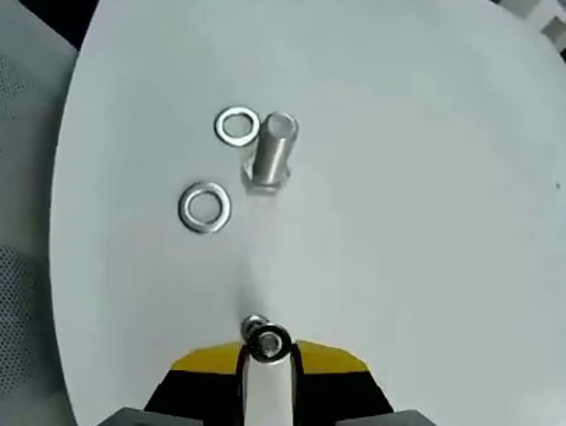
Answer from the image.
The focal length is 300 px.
Question: Grasp planning: width of the small metal washer at pixel (x=198, y=226)? Use cm. Return JSON.
Answer: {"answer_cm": 3.5}

Question: Give the depth of the small metal washer at pixel (x=198, y=226) relative to the camera. Use cm. Return JSON.
Answer: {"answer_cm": 19.5}

